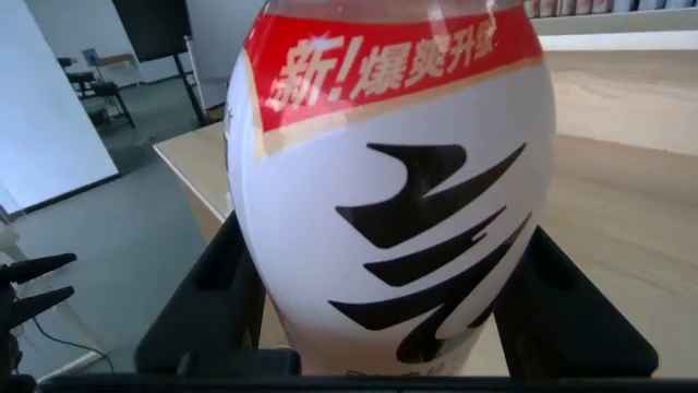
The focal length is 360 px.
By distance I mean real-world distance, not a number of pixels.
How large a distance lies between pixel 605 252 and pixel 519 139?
385 mm

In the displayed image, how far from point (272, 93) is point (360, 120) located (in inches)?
0.65

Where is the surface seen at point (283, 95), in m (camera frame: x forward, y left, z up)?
(0.061, 0.011, 0.017)

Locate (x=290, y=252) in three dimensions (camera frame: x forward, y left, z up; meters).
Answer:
(0.070, 0.011, -0.011)

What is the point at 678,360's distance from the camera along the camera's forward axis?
262mm

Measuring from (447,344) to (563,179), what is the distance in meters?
0.489

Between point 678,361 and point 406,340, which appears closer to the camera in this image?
point 406,340

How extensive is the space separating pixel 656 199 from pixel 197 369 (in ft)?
1.715

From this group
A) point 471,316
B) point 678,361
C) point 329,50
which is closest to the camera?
point 329,50

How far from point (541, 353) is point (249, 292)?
6.4 cm

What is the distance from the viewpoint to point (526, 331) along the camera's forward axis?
8.1 centimetres

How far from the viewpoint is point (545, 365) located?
7.2 cm

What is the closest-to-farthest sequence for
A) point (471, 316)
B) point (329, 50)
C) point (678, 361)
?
1. point (329, 50)
2. point (471, 316)
3. point (678, 361)

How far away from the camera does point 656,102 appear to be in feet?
1.564

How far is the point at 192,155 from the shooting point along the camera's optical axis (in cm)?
87.6

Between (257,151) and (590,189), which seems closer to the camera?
(257,151)

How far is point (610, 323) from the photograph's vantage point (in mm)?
70

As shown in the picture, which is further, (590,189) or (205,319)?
(590,189)

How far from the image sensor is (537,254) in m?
0.090

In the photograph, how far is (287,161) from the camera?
0.206 ft

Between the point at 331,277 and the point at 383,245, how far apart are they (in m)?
0.013

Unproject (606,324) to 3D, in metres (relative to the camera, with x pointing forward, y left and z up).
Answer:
(0.070, -0.051, -0.026)

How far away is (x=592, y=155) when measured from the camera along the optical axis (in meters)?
0.521
